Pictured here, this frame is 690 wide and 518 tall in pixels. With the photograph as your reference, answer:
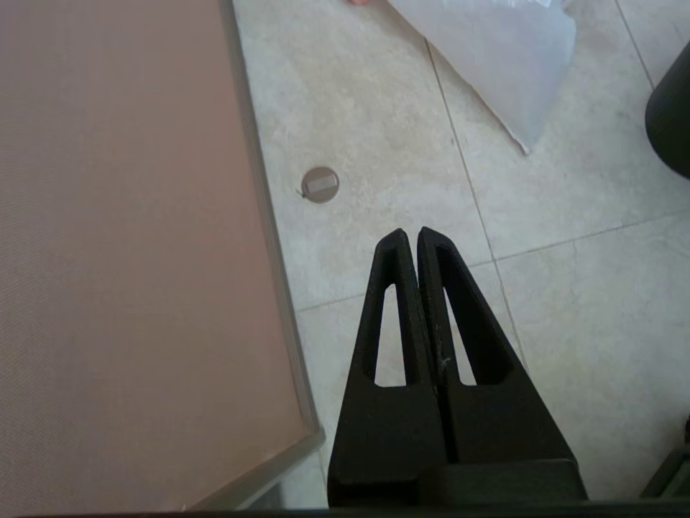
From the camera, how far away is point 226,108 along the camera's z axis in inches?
25.37

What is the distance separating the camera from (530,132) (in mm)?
666

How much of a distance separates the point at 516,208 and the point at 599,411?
29.9 cm

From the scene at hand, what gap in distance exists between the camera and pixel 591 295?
2.058ft

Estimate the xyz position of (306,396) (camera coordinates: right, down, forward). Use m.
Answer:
(-0.050, 0.183, 0.622)

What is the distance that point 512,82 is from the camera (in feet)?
2.090

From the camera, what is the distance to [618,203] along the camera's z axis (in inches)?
25.46

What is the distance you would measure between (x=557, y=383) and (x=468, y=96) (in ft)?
1.471

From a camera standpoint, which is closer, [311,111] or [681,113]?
[681,113]

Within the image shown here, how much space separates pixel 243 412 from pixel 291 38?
0.623m

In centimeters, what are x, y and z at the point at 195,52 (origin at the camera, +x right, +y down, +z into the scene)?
(-18.5, -25.7, 59.4)

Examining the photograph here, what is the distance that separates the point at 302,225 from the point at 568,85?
1.535 ft

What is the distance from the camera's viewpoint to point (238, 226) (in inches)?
22.24

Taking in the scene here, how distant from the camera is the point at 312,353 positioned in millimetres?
661

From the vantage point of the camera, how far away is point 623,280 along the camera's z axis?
0.624m

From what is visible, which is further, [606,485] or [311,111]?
[311,111]

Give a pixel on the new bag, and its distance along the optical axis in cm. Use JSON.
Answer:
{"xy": [497, 58], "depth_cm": 63.0}
